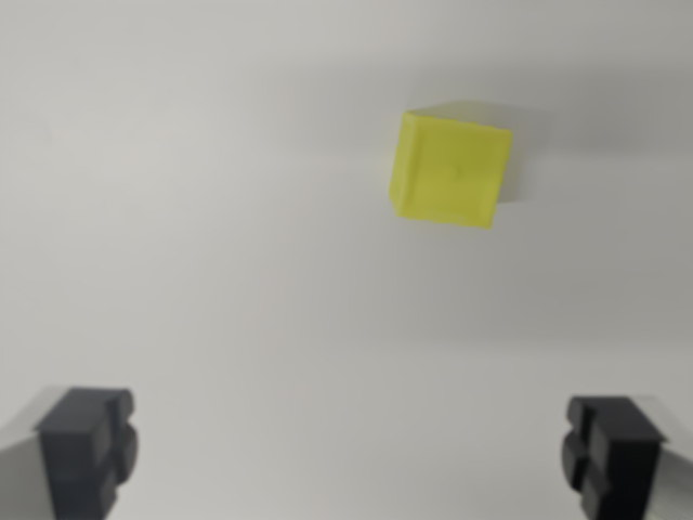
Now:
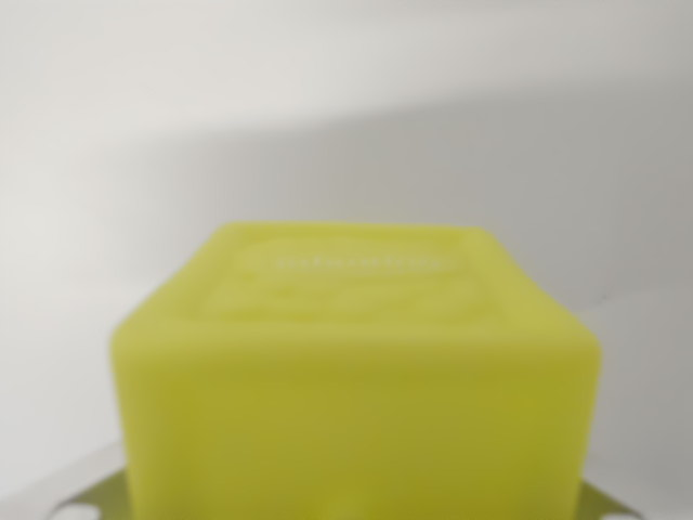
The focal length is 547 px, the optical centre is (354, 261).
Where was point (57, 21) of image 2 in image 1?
[324, 19]
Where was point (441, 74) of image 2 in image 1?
[492, 70]
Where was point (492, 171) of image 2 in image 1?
[508, 119]
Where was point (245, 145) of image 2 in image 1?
[396, 90]
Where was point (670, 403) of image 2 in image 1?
[576, 250]
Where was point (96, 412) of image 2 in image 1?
[292, 218]
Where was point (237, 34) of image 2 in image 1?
[404, 38]
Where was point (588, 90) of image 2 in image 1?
[556, 87]
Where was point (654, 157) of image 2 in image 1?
[581, 123]
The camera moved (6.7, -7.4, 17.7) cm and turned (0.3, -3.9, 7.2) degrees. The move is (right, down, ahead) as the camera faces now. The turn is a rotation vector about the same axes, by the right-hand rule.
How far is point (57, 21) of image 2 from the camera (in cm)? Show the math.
Match in image 1: (324, 19)
Lens distortion: small
Corrected for the turn = (324, 19) rotated by (-0.3, 3.9, -7.2) degrees = (331, 26)
Shift in x = 331 - 57 = 274 px
Pixels from centre = 331 - 354 = -23 px
Depth = (focal length * move right - pixels from centre * move ahead) / shift = (547 * 6.7 - (-23) * 17.7) / 274 = (3664.9 - (-407.1)) / 274 = 4072 / 274 = 14.9 cm
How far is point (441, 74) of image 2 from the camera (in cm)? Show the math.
Match in image 1: (492, 70)
Lens distortion: small
Corrected for the turn = (492, 70) rotated by (-0.3, 3.9, -7.2) degrees = (506, 51)
Shift in x = 506 - 441 = 65 px
Pixels from centre = 506 - 354 = 152 px
Depth = (focal length * move right - pixels from centre * move ahead) / shift = (547 * 6.7 - 152 * 17.7) / 65 = (3664.9 - 2690.4) / 65 = 974.5 / 65 = 15.0 cm
